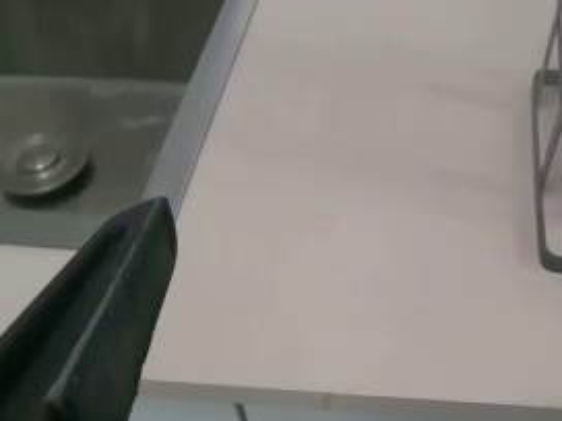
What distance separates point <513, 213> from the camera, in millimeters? It's about 340 millimeters away.
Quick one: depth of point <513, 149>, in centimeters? Around 37.3 centimeters.
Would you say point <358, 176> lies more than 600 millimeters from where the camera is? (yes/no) no
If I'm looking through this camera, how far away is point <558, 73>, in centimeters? I'd estimate 41.5 centimeters.
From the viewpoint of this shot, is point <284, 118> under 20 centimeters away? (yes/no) no
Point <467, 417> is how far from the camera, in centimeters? The camera is 27.5 centimeters from point <467, 417>.
